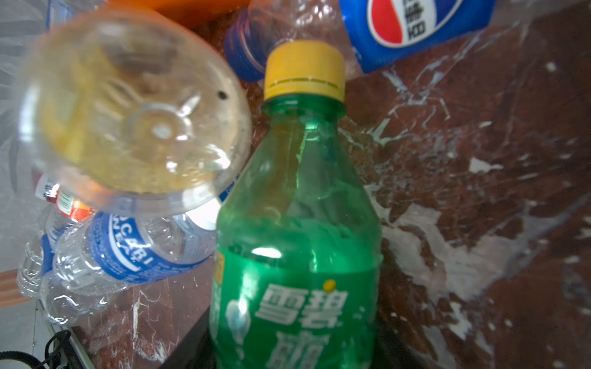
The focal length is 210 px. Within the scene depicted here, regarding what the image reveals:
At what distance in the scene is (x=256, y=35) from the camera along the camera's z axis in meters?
0.110

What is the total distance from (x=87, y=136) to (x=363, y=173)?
11.0 centimetres

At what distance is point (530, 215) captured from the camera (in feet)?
0.241

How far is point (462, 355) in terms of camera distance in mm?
82

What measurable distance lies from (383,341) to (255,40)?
138 mm

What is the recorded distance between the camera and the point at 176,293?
187 mm

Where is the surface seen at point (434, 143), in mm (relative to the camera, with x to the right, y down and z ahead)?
(63, -17, 89)

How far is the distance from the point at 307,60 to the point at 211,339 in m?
0.091

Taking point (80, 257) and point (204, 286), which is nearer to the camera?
point (80, 257)

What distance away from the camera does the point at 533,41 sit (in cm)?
7.4

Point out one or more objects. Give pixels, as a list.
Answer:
- green bottle (297, 224)

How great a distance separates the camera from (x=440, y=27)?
0.229 ft

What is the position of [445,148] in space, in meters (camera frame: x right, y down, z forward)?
(0.066, -0.015, 0.087)

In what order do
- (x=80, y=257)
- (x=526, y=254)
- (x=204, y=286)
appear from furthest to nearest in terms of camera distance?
(x=204, y=286), (x=80, y=257), (x=526, y=254)

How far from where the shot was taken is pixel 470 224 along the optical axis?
82 mm

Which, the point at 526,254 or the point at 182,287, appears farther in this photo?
the point at 182,287

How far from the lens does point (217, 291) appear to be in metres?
0.064

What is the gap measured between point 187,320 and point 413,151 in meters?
0.205
